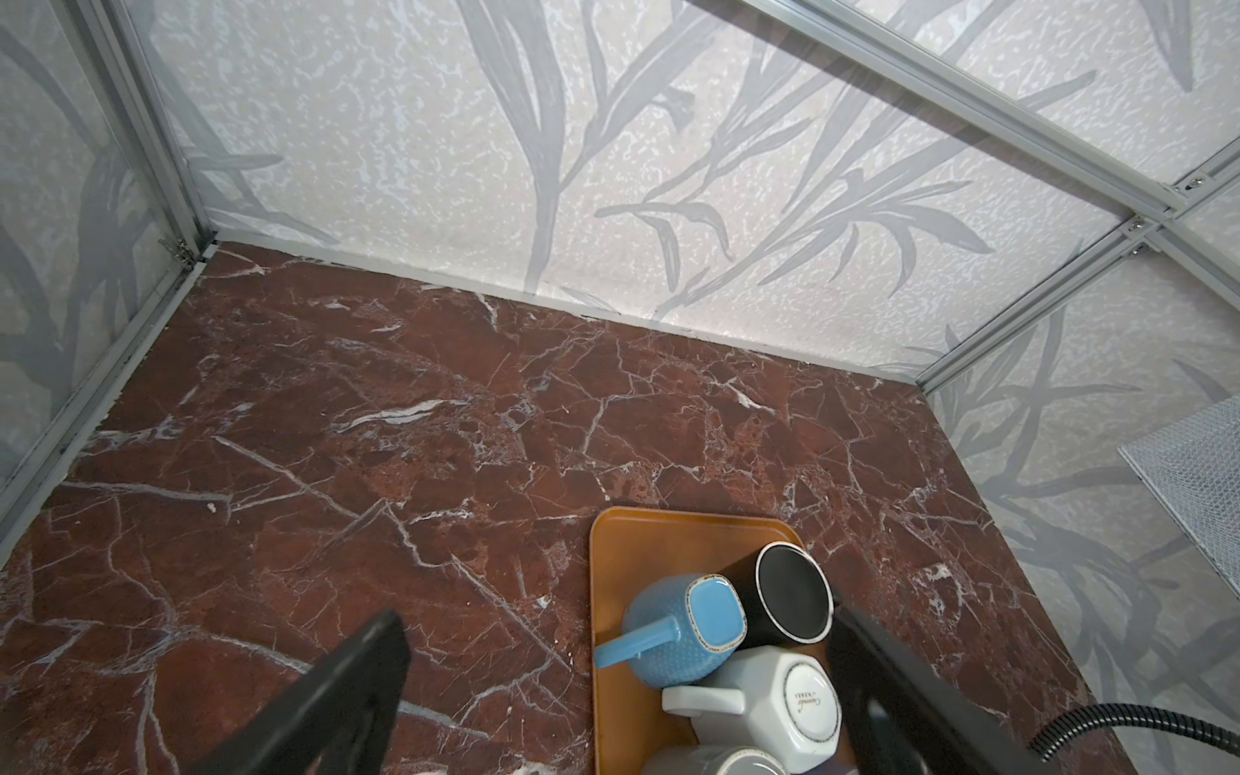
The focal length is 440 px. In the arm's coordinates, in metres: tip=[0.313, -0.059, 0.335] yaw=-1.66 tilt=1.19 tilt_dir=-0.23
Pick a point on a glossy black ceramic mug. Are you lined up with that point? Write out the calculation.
Glossy black ceramic mug: at (781, 585)
Where the gripper would land if it went straight down: (466, 739)
Gap right in the image ≈ 0.241 m
Gap up in the image ≈ 0.100 m
Image right, in the arm's axes = (cos(yaw), sin(yaw)) = (cos(-1.66), sin(-1.66)) = (-0.089, -0.996)
Image up, in the arm's axes = (-sin(yaw), cos(yaw)) = (0.996, -0.089)
Move = gap right × image right + gap up × image up = 0.241 × (-0.089, -0.996) + 0.100 × (0.996, -0.089) = (0.078, -0.249) m
Target = tip + move = (0.313, -0.059) + (0.078, -0.249) = (0.391, -0.308) m
Length of the move = √(0.078² + (-0.249)²) = 0.261 m
Lined up (within 0.02 m)? 0.261 ≥ 0.02, so no
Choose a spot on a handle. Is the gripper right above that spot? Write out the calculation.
Handle: at (626, 647)
Where the gripper would land if it went straight down: (466, 739)
Gap right in the image ≈ 0.105 m
Gap up in the image ≈ 0.052 m
Image right, in the arm's axes = (cos(yaw), sin(yaw)) = (cos(-1.66), sin(-1.66)) = (-0.089, -0.996)
Image up, in the arm's axes = (-sin(yaw), cos(yaw)) = (0.996, -0.089)
Move = gap right × image right + gap up × image up = 0.105 × (-0.089, -0.996) + 0.052 × (0.996, -0.089) = (0.042, -0.109) m
Target = tip + move = (0.313, -0.059) + (0.042, -0.109) = (0.355, -0.168) m
Length of the move = √(0.042² + (-0.109)²) = 0.117 m
Lined up (within 0.02 m)? 0.117 ≥ 0.02, so no
